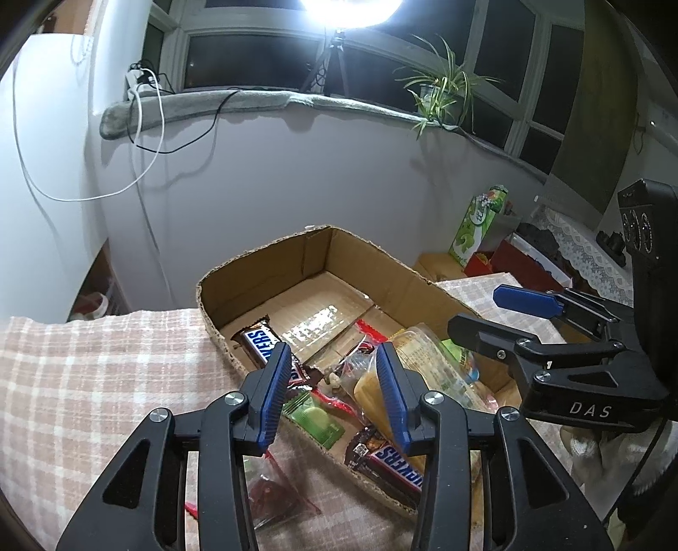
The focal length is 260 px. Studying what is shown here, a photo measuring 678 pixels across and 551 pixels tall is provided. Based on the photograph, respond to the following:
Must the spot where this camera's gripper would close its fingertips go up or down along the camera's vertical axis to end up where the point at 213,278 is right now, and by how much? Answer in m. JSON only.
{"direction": "up", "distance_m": 0.037}

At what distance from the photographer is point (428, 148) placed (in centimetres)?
60.0

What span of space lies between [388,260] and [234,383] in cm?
17.9

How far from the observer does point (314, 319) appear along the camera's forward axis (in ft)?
0.805

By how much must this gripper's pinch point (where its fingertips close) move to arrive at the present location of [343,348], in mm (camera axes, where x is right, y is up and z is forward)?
(8, -25, 98)

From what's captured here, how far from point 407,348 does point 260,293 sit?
14.6 centimetres

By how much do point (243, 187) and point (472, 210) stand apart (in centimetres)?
71.7

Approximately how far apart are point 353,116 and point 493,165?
532mm

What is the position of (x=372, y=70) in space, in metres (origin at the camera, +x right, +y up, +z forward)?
(0.095, 0.525, 0.487)

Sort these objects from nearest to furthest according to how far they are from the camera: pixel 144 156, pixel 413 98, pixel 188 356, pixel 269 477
pixel 269 477
pixel 188 356
pixel 144 156
pixel 413 98

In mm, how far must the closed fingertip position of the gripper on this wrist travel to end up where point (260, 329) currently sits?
89

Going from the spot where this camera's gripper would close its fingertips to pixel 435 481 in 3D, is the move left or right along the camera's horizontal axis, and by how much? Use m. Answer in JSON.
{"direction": "right", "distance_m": 0.023}

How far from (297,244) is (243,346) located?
0.112 meters

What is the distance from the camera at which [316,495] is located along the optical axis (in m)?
0.132

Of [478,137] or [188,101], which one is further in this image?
[478,137]

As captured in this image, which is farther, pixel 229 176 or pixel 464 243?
pixel 464 243

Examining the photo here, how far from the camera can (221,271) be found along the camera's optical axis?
0.192 m

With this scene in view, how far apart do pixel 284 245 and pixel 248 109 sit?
0.382 metres

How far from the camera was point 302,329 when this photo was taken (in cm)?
23.4

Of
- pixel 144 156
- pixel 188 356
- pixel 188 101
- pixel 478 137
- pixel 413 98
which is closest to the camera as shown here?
pixel 188 356

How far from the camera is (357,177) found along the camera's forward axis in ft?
1.988

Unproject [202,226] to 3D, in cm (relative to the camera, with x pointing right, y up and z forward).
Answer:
(-31.5, 13.2, 55.8)

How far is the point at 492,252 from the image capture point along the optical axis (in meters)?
0.787

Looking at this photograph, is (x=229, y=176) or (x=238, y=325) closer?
(x=238, y=325)

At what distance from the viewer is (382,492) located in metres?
0.095

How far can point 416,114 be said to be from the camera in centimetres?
56.9

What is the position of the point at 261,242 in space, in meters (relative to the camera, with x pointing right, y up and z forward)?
(-0.185, 0.101, 0.641)
